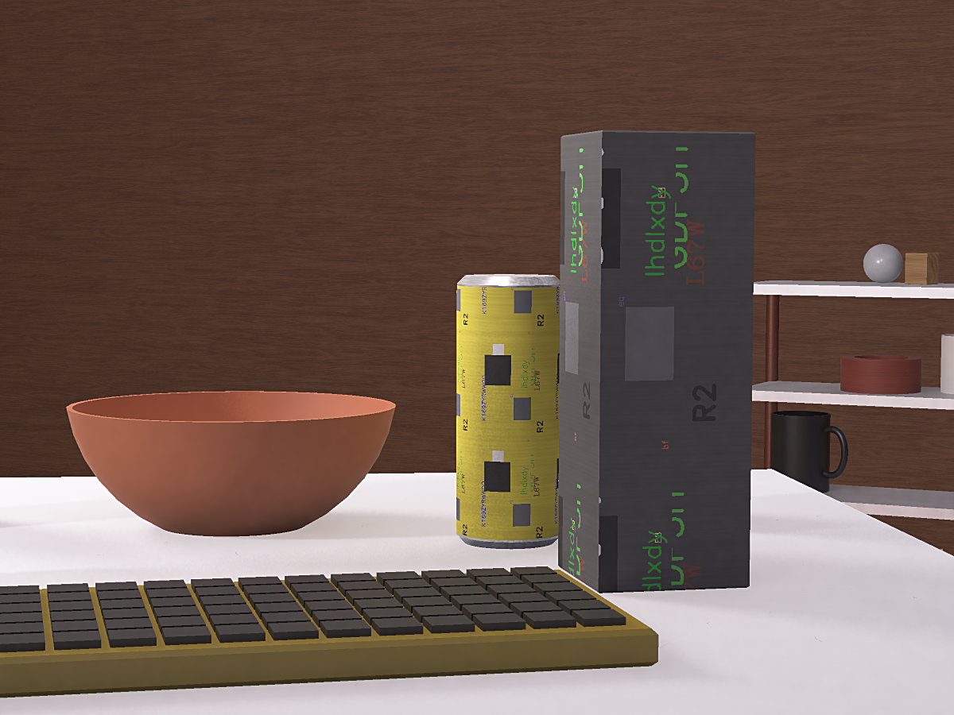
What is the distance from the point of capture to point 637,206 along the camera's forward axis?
0.881 m

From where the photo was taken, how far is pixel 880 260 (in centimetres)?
293.4

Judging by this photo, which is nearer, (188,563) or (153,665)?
(153,665)

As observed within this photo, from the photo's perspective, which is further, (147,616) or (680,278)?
(680,278)

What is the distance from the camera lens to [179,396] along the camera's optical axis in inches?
45.17

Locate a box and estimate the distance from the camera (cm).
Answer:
(656, 359), 88.7 cm

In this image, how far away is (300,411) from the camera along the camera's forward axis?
115.0 cm

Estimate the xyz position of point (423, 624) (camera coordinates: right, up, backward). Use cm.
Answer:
(-2.0, -9.8, -75.0)

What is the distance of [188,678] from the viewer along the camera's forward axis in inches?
27.83

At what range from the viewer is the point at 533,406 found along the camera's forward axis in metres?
1.000

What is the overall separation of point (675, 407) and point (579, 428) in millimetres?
48

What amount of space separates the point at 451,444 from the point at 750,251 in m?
4.021

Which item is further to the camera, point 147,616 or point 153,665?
point 147,616

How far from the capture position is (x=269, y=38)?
5050mm

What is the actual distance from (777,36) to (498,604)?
385.7 centimetres

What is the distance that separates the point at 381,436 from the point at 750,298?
24.2cm

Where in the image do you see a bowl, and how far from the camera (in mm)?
(230, 457), 996 mm

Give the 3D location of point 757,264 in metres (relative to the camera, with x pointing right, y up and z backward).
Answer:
(0.623, 0.206, -4.544)

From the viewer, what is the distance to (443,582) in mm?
820
